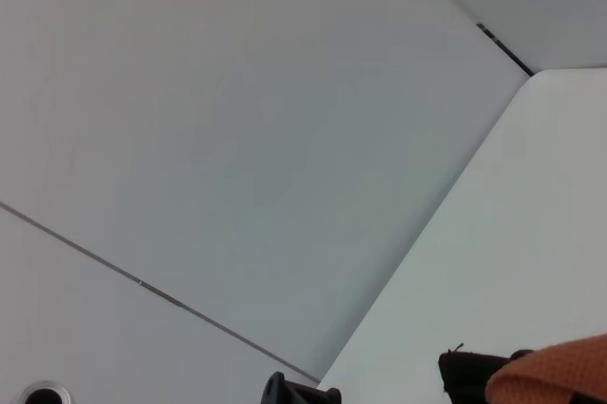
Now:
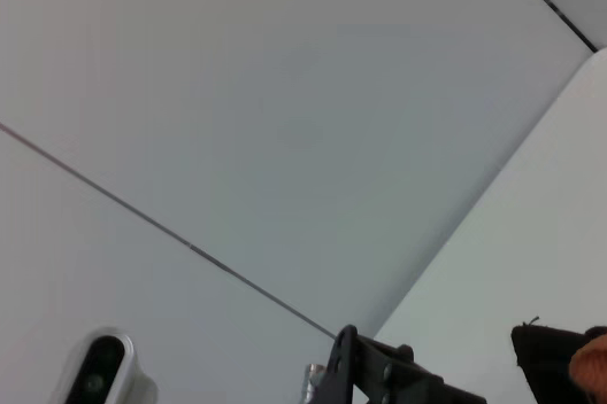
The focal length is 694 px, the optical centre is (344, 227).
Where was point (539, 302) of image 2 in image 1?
[484, 324]
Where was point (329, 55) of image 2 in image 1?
[272, 88]
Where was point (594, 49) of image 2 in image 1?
[531, 73]
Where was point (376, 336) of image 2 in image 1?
[332, 365]
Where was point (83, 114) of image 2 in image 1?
[24, 156]
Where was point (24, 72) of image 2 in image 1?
out of view
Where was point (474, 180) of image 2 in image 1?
[421, 204]
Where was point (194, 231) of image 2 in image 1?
[144, 267]
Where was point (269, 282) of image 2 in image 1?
[223, 315]
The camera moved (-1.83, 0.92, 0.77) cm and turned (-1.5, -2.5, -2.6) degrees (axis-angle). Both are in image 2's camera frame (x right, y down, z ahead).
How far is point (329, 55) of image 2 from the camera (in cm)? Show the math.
Same point in image 1: (272, 88)
Lens distortion: small
Without the rotation = (272, 88) rotated by (1.5, 2.5, 2.6) degrees = (309, 67)
Parallax in x = 309 - 329 = -20 px
Pixels from centre = 309 - 344 = -35 px
Depth = (focal length * move right - pixels from centre * move ahead) / parallax = (694 * (-1.83) - (-35) * 0.77) / (-20) = (-1270.02 - (-26.95)) / (-20) = -1243.07 / (-20) = 62.2 cm
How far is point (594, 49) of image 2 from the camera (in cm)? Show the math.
Same point in image 1: (531, 73)
Lens distortion: small
Without the rotation = (531, 73) rotated by (1.5, 2.5, 2.6) degrees = (573, 61)
Parallax in x = 573 - 594 = -21 px
Pixels from centre = 573 - 344 = 229 px
Depth = (focal length * move right - pixels from centre * move ahead) / parallax = (694 * (-1.83) - 229 * 0.77) / (-21) = (-1270.02 - 176.33) / (-21) = -1446.35 / (-21) = 68.9 cm
